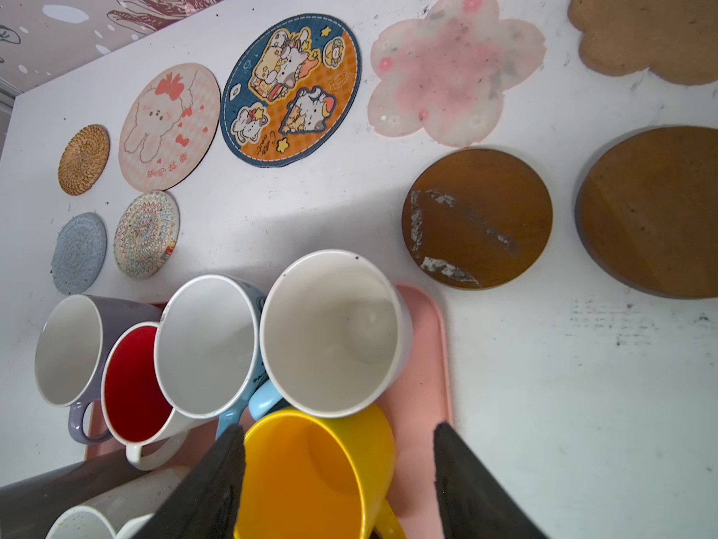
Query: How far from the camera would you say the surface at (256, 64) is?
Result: 36.0 cm
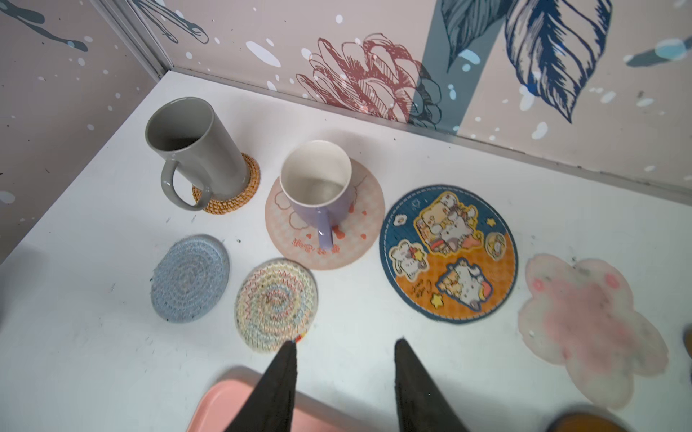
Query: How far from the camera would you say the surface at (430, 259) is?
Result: 32.8 cm
